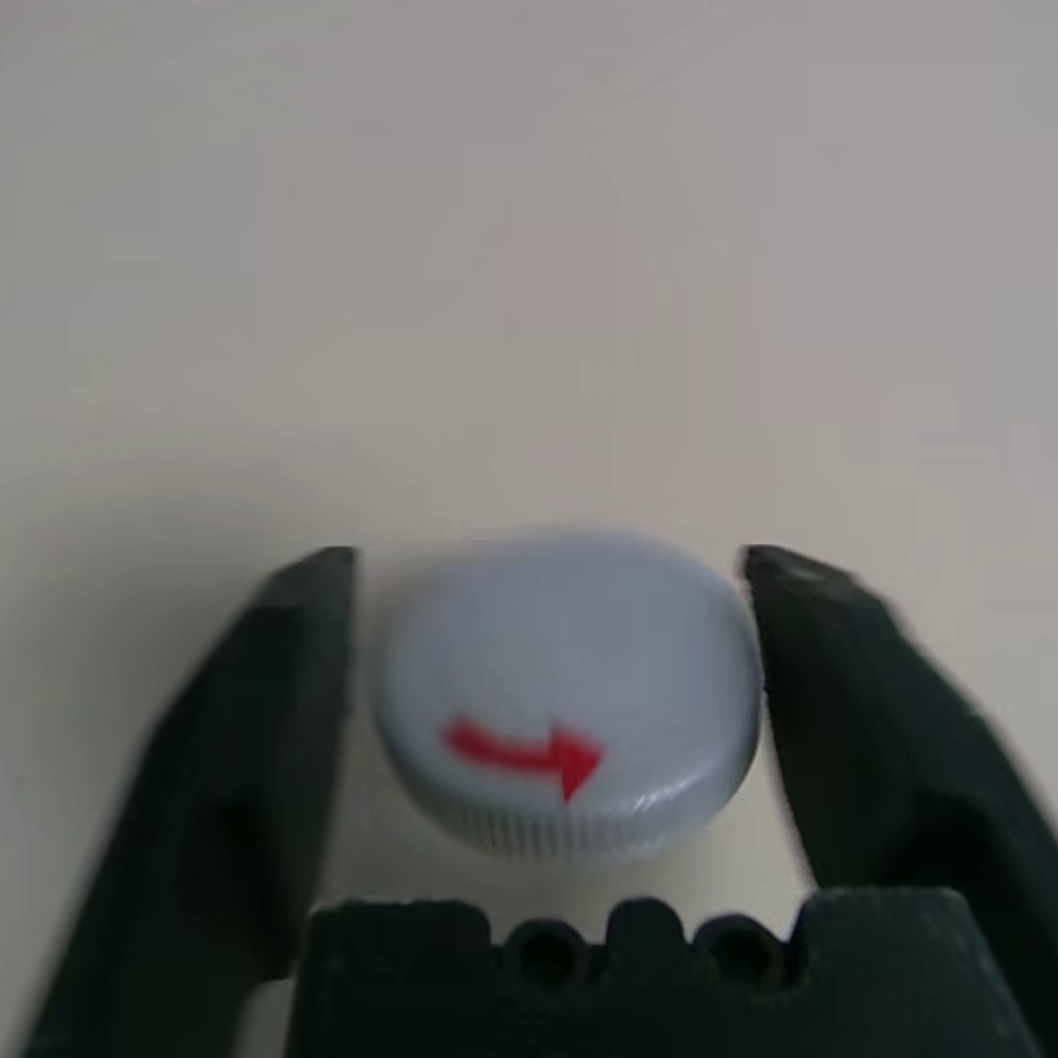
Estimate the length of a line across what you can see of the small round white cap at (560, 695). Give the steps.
True span ≈ 4.8 cm
Opposite edges: (369, 695), (761, 695)
Apparent span = 761 - 369 = 392 px
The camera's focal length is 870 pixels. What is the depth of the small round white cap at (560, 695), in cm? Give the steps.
Distance = focal length * true span / apparent span = 870 * 4.8 / 392 = 10.7 cm
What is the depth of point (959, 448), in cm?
18.7
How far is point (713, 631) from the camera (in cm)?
10.7
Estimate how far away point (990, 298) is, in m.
0.208
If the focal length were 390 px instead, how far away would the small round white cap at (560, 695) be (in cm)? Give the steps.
Distance = focal length * true span / apparent span = 390 * 4.8 / 392 = 4.8 cm
